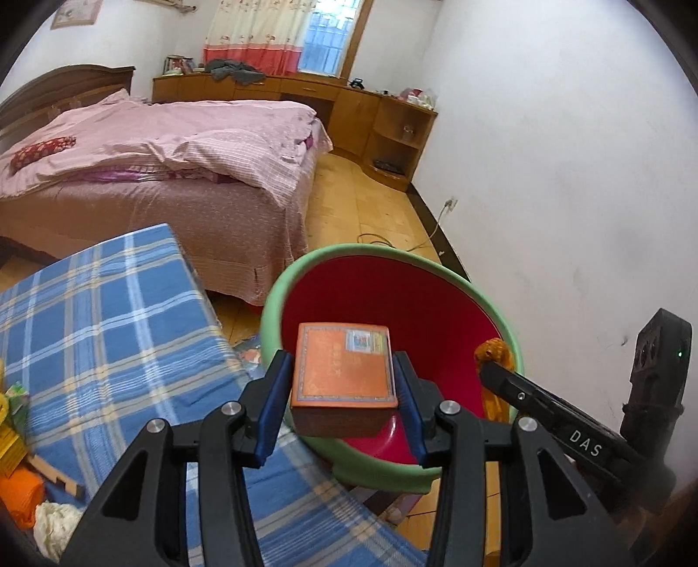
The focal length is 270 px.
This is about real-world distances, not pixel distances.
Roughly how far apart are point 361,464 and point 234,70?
10.800 feet

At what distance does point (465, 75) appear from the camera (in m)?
1.317

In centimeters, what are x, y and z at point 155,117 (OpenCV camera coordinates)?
(-112.5, -101.1, 103.2)

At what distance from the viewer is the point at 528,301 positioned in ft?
2.786

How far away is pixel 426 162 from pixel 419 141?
29.3 centimetres

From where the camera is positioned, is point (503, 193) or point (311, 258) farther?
point (503, 193)

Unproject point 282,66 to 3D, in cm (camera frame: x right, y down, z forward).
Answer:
(-70.7, -248.2, 216.7)

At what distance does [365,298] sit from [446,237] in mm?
1377

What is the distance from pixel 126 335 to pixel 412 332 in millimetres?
332

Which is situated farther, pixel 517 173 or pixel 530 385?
pixel 517 173

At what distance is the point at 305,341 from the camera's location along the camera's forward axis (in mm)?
111

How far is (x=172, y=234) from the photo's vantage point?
11.04 inches

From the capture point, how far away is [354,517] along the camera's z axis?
123 millimetres

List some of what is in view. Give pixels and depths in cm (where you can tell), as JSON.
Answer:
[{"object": "blue plaid cloth", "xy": [110, 326]}, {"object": "orange cardboard box", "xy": [344, 366], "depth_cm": 10.3}, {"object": "pink-covered bed", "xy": [173, 166], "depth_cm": 55.9}]

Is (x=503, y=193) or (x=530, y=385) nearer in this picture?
(x=530, y=385)

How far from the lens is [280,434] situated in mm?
157

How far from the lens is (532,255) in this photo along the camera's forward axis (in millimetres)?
855

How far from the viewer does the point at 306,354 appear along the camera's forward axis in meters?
0.106
